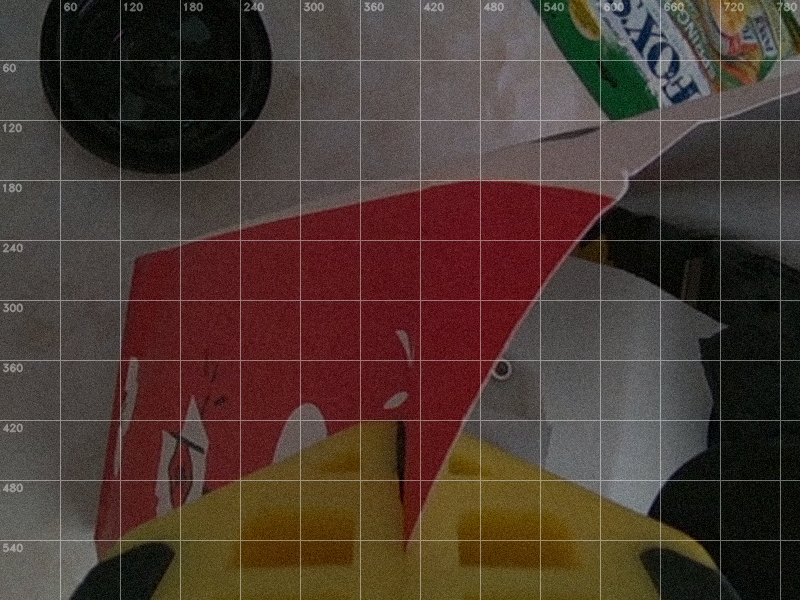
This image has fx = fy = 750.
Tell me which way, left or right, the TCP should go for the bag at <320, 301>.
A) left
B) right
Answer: A
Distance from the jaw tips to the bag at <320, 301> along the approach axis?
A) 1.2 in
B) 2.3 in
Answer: A
